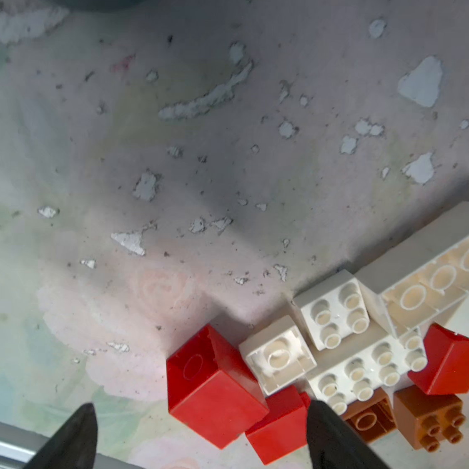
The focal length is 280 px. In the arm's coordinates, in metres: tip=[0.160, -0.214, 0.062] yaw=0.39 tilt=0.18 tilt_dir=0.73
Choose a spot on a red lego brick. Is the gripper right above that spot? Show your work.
Red lego brick: at (215, 398)
Spot straight below the gripper: (180, 313)
Gap right in the image ~ 0.011 m
Gap up in the image ~ -0.022 m
Image right, in the arm's axes = (cos(yaw), sin(yaw)) = (cos(0.39), sin(0.39)) = (0.925, 0.380)
Image up, in the arm's axes = (-sin(yaw), cos(yaw)) = (-0.380, 0.925)
Move = gap right * image right + gap up * image up = 0.011 * (0.925, 0.380) + (-0.022) * (-0.380, 0.925) = (0.019, -0.016) m
Target = tip + move = (0.160, -0.214) + (0.019, -0.016) = (0.179, -0.230) m
Length of the move = sqrt(0.019**2 + (-0.016)**2) = 0.025 m
Lined up (within 0.02 m)? 0.025 >= 0.02, so no
